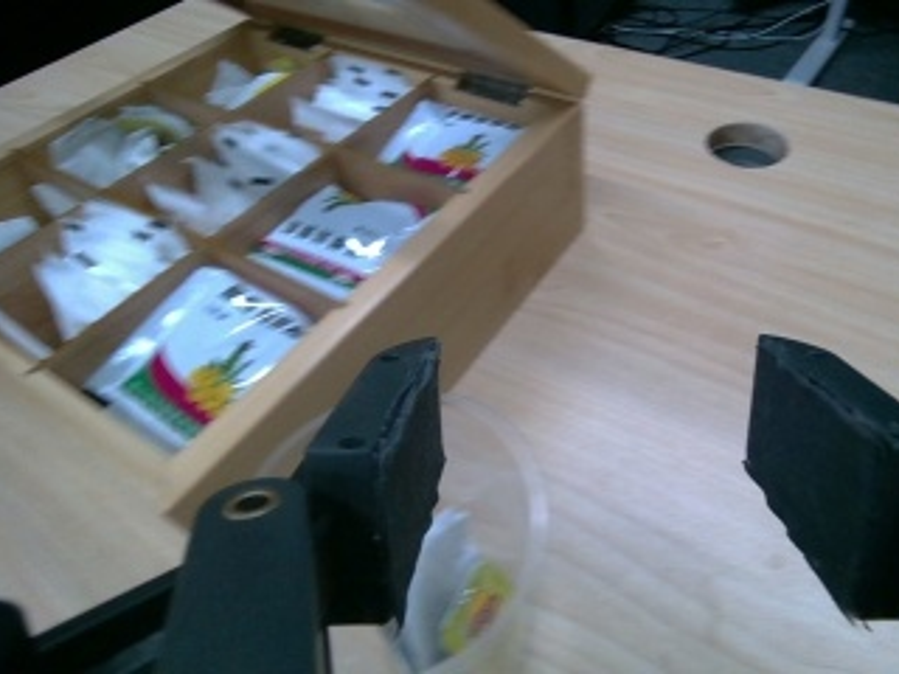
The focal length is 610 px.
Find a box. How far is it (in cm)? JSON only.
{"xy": [442, 290], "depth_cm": 23.6}
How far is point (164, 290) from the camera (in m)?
0.220
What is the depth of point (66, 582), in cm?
22.4
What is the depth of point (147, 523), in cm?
23.7
